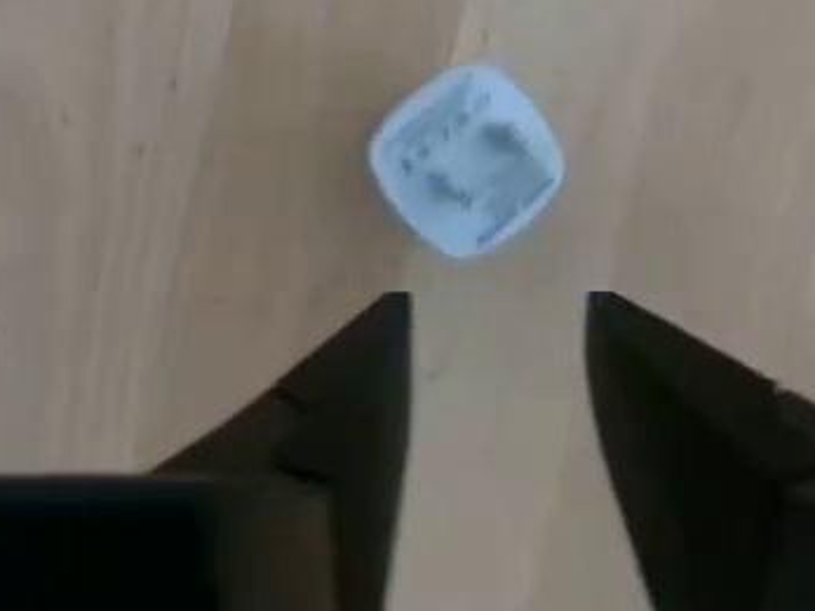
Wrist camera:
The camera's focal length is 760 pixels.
[request] For alignment with the white cube at pixel column 468, row 163, how much vertical motion in the tool frame does the gripper need, in mm? Number only. Positive means up.
[reply] 13
[request] How deep is the white cube at pixel column 468, row 163 relative to the fingertips, in the gripper's pointing direction, in mm? Number only.
[reply] 33
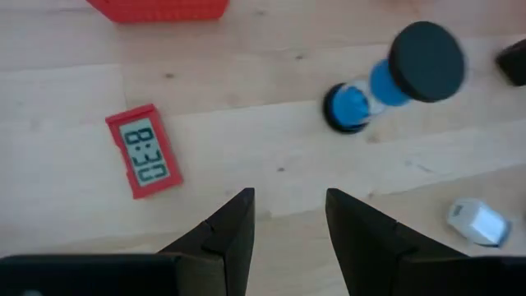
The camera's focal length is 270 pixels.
[request] For alignment with the blue sand timer, how much vertical motion in the tool frame does the gripper need, in mm? Number only. Count up as positive.
[reply] 40
[request] How deep is the blue sand timer relative to the fingertips, in the gripper's pointing direction, in mm? Number only.
[reply] 64
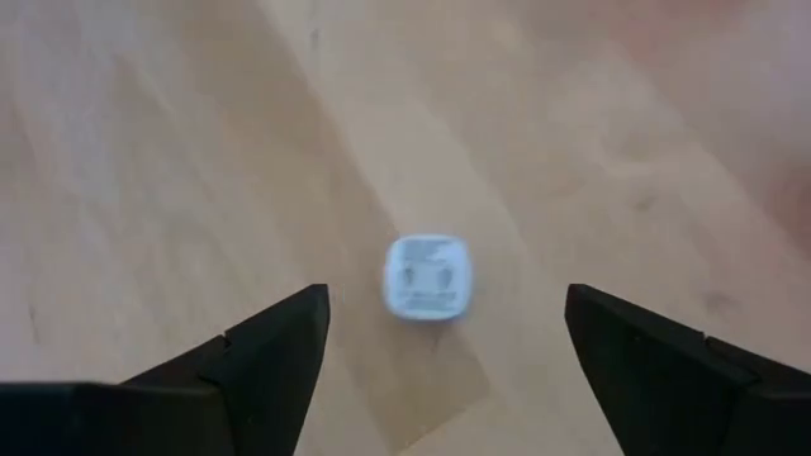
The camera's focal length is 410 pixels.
[request] How deep is the small pale cube relative to the fingertips, in the gripper's pointing direction, in mm? Number only.
[reply] 58
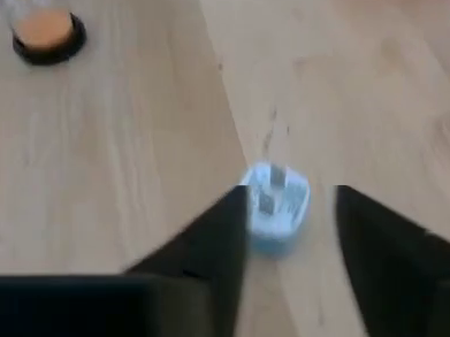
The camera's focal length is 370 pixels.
[request] How deep is the pale blue plug at pixel column 275, row 207 relative to the fingertips, in the gripper's pointing direction, in mm? Number only.
[reply] 49
